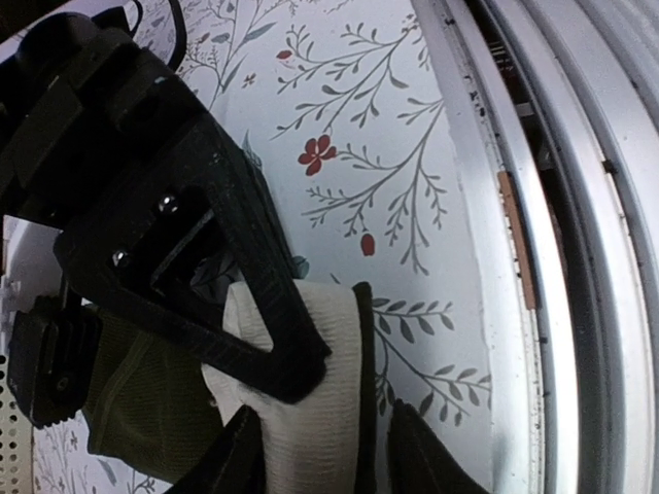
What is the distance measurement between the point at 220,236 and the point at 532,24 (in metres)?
0.162

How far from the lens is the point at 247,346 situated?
0.299 feet

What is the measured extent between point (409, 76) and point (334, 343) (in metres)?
0.115

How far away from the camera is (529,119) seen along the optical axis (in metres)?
0.115

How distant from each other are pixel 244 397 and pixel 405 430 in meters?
0.045

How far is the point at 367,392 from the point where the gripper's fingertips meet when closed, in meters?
0.018

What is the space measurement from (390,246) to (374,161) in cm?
3.6

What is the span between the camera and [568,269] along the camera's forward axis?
0.102 m

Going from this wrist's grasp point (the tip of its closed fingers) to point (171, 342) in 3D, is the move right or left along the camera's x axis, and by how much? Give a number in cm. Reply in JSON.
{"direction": "left", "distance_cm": 4.4}

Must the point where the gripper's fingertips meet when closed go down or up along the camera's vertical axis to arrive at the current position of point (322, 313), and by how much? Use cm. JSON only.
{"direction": "up", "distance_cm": 3.1}

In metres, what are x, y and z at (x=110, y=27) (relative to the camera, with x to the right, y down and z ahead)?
(-0.103, -0.102, 0.123)

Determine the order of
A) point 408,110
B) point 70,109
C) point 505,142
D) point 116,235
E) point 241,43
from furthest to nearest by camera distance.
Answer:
point 241,43 → point 408,110 → point 505,142 → point 116,235 → point 70,109

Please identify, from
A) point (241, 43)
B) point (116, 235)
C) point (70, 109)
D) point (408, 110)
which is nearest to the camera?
point (70, 109)

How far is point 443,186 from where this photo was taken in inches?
4.71

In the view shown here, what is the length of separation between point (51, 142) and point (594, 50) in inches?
7.55

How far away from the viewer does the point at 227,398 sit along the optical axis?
9.5 cm

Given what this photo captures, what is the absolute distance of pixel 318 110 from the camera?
156 millimetres

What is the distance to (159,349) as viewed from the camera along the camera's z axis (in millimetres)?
145

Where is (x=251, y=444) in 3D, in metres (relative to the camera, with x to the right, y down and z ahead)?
(-0.017, 0.047, 0.071)

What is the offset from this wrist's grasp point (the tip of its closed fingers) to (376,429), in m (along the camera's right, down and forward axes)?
(0.016, 0.009, 0.009)

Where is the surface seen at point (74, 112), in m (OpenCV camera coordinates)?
(-0.061, -0.032, 0.066)

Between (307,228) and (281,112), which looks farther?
(281,112)

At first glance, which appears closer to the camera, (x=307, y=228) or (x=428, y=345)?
(x=428, y=345)

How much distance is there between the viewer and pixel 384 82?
144 mm

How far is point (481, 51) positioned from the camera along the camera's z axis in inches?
4.87

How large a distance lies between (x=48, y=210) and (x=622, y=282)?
0.584ft

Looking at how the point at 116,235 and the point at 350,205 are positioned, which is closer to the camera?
the point at 116,235
